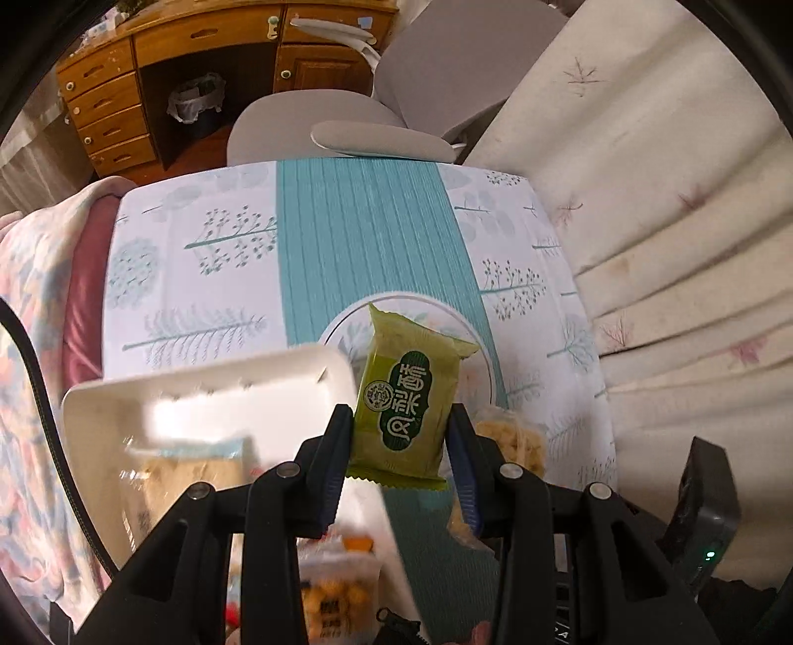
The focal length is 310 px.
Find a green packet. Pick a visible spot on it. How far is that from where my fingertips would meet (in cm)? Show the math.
Where the fingertips would meet: at (394, 417), depth: about 13.1 cm
Green packet: at (409, 386), depth: about 11.3 cm
Forward = object depth - fingertip depth = 11.3 - 13.1 = -1.8 cm
Right of the fingertips: about 0.5 cm
Down from the fingertips: about -1.7 cm
Distance = sqrt(forward^2 + right^2 + down^2) = sqrt((-1.8)^2 + 0.5^2 + (-1.7)^2) = 2.5 cm
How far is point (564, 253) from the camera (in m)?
0.45
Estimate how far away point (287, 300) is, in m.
0.29
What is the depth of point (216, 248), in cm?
27.5
